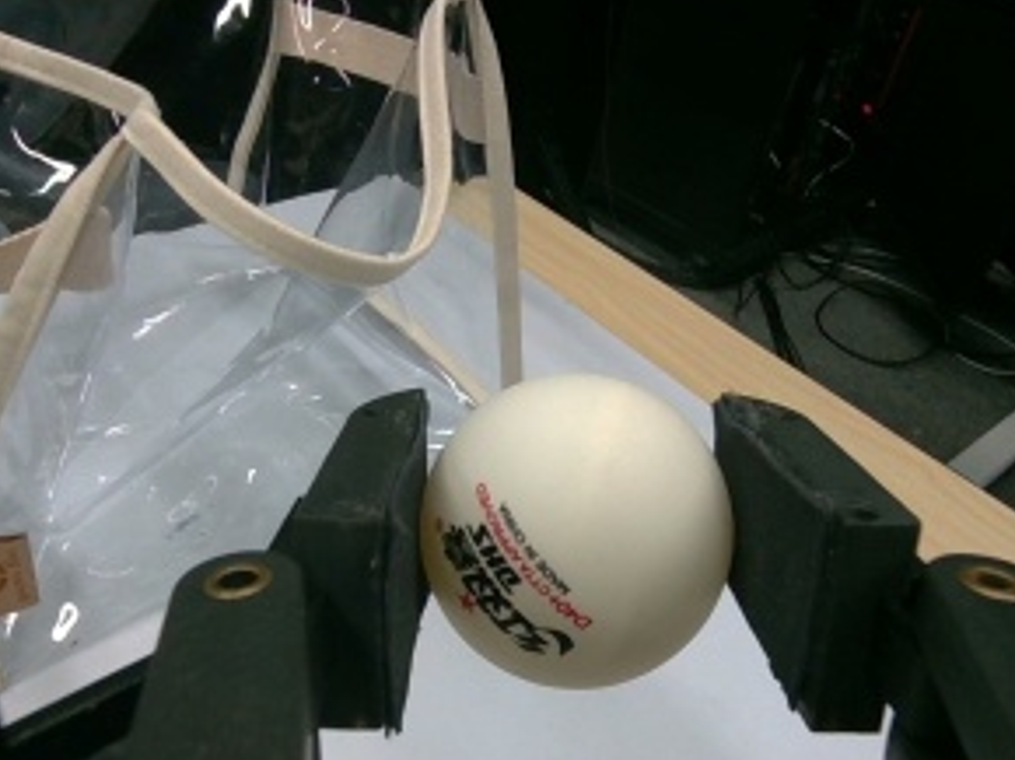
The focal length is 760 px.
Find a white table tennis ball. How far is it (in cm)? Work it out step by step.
Position in the image: (575, 495)
Edges: (425, 530), (729, 530)
Size in pixels = 729 − 425 = 304 px
Physical size ≈ 3.6 cm
Depth = focal length × physical size / size in pixels = 760 × 3.6 / 304 = 9.0 cm
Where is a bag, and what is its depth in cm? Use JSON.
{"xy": [110, 285], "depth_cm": 23.7}
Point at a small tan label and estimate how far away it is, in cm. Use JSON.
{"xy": [1, 569], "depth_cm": 26.1}
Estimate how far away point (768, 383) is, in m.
0.47
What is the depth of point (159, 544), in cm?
32.0
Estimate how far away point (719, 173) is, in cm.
153.3
